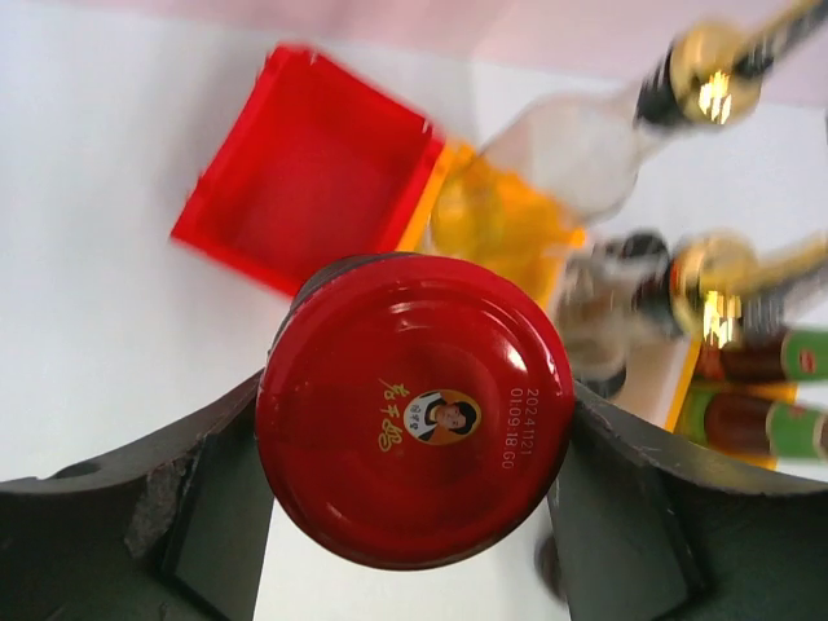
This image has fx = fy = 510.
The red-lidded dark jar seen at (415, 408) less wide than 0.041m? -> No.
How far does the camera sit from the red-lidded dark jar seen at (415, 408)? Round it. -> Approximately 0.10m.
